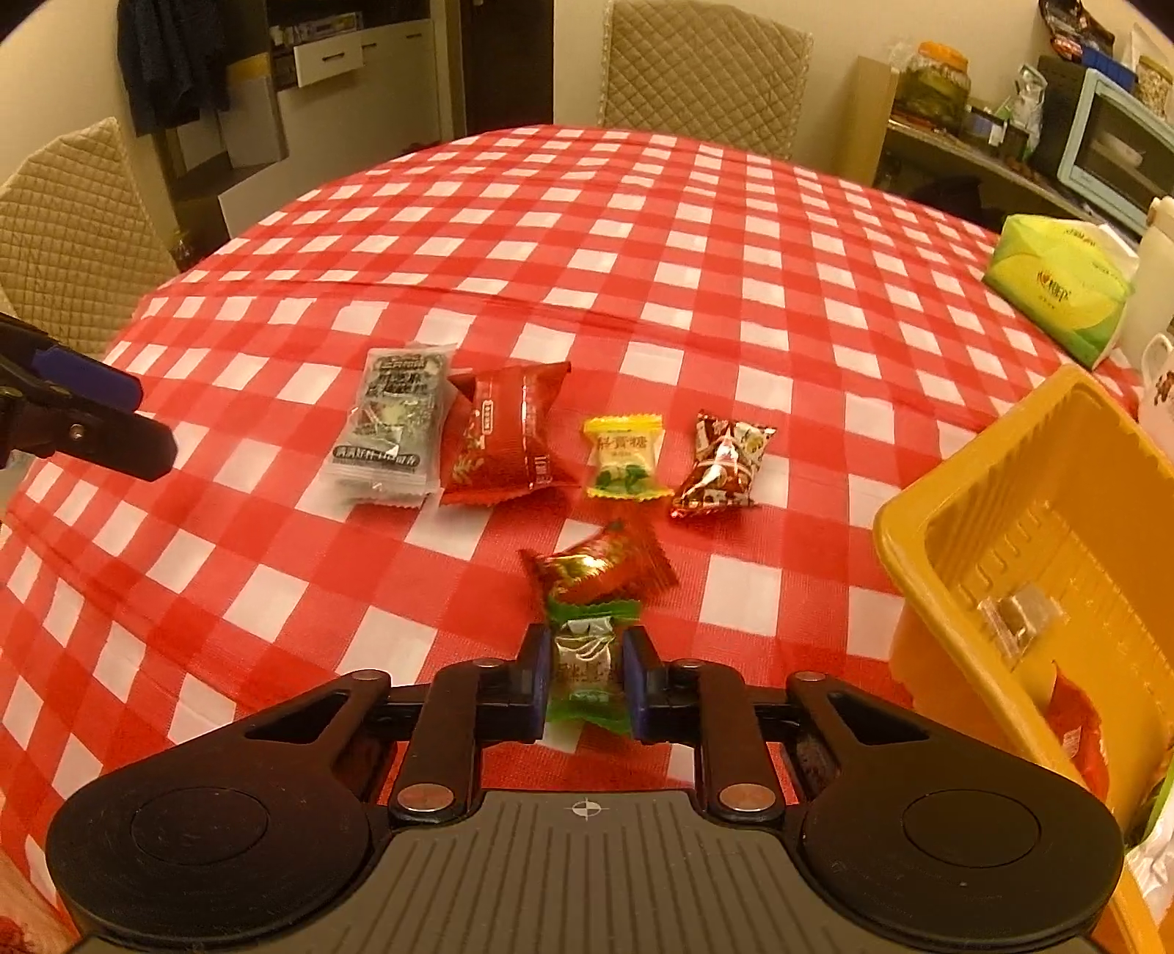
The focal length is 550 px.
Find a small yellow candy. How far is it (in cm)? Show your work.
Pixel: (624, 455)
Edges: (589, 461), (658, 455)
Apparent size = √((658 - 589)² + (461 - 455)²) = 69 px
Real size ≈ 2.7 cm
Depth = focal length · real size / apparent size = 550 · 2.7 / 69 = 21.5 cm
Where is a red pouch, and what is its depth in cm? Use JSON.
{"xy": [507, 437], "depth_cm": 19.8}
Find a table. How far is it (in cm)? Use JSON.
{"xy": [221, 588], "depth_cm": 18.4}
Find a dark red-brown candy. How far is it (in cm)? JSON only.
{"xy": [723, 466], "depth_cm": 20.7}
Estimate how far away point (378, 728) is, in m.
0.080
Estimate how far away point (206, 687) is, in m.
0.157
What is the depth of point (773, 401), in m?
0.249
